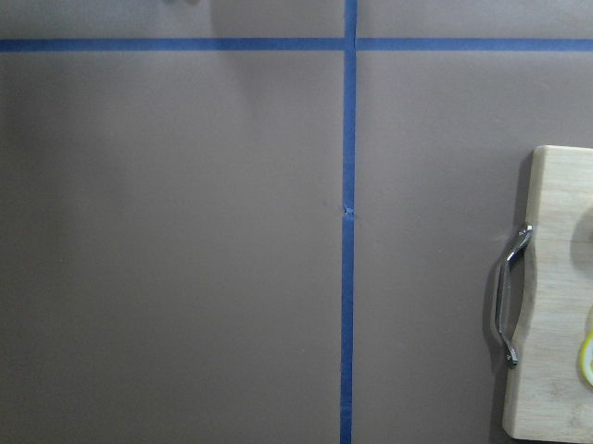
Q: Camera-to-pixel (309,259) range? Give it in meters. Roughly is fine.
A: About 0.36 metres.
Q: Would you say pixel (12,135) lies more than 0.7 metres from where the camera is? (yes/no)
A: No.
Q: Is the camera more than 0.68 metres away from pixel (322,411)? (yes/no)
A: No.
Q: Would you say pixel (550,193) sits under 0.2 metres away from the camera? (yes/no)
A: No.
